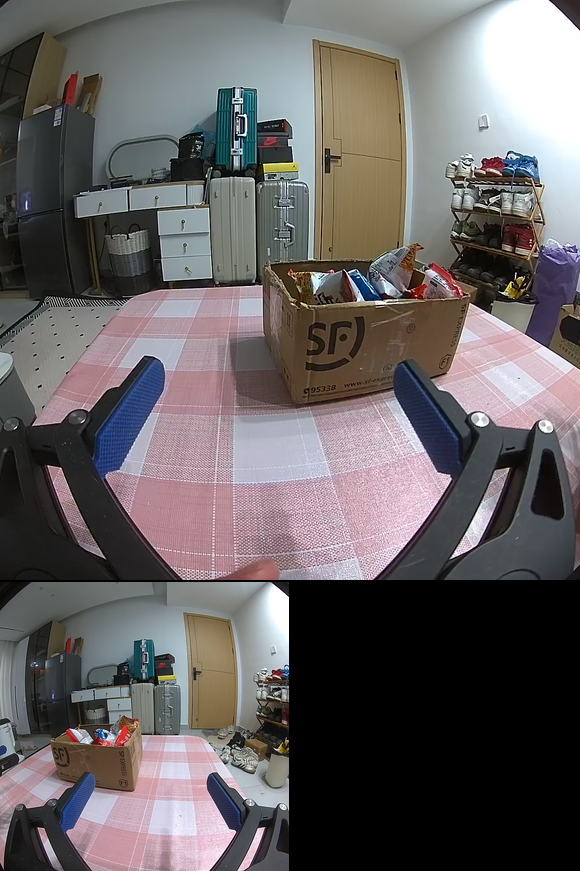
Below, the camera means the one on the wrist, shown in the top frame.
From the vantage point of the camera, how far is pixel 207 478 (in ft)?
0.673

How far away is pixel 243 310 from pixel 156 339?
199 mm

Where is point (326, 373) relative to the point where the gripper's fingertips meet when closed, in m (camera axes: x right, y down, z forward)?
(0.046, 0.055, 0.153)

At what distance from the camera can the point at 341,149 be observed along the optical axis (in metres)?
2.506

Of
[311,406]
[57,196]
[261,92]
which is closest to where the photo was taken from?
[311,406]

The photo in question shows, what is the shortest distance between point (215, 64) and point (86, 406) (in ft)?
9.082

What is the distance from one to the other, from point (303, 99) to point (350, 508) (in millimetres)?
2784

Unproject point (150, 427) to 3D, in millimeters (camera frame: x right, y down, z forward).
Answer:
(-155, 155, 256)

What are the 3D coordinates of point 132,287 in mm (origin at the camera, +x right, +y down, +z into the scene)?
(-1266, -19, 1973)

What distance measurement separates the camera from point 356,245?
2878 mm

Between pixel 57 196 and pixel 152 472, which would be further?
pixel 57 196

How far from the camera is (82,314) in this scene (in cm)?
162.9

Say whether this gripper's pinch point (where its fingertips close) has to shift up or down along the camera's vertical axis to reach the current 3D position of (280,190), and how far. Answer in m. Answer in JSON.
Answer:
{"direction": "up", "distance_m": 0.812}

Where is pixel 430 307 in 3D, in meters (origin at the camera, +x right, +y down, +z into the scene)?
(0.159, 0.019, 0.283)

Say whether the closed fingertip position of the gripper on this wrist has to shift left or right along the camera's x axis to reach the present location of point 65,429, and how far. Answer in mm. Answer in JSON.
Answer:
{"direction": "left", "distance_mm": 55}

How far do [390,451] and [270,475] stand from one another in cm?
12.6

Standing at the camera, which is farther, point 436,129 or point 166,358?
point 436,129

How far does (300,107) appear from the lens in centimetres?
217.3

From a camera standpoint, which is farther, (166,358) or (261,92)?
(261,92)

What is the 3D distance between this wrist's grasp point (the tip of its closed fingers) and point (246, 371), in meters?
0.266

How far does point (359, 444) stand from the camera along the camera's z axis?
253 mm

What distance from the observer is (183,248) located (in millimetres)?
1960

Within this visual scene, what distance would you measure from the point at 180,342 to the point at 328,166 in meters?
2.541

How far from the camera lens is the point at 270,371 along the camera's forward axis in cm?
38.0

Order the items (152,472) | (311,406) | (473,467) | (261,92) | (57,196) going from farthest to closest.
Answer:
(261,92), (57,196), (311,406), (152,472), (473,467)

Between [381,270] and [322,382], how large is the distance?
0.186 meters

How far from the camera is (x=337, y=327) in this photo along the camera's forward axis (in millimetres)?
264
